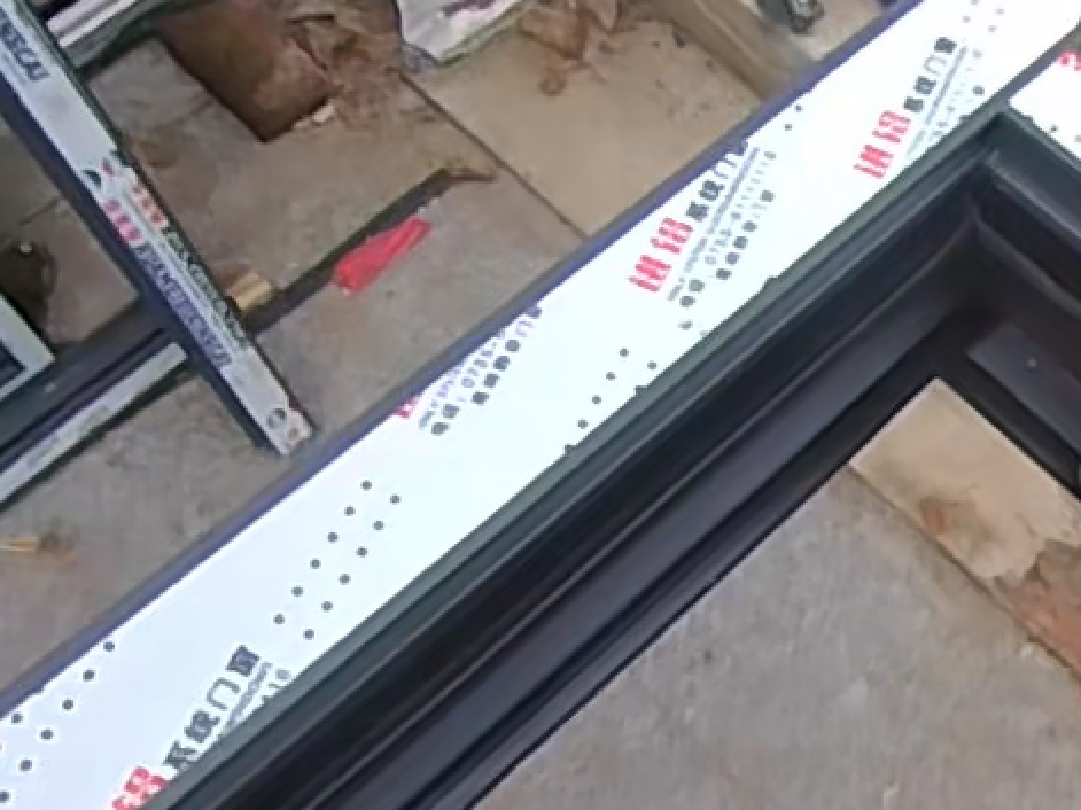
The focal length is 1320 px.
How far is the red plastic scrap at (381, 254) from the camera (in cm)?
163.1
